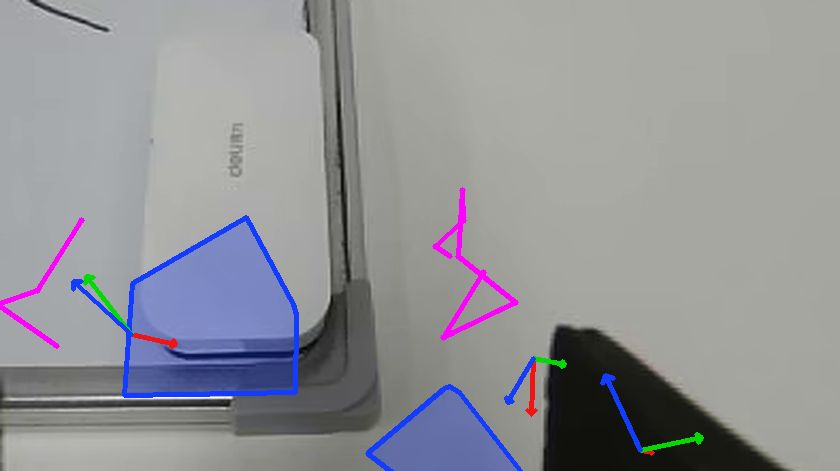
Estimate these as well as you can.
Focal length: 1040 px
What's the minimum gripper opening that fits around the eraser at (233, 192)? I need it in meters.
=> 0.06 metres
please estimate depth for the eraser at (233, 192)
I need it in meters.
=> 0.35 metres
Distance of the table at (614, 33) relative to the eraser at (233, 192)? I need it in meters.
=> 0.18 metres
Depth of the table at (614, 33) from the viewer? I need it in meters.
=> 0.43 metres
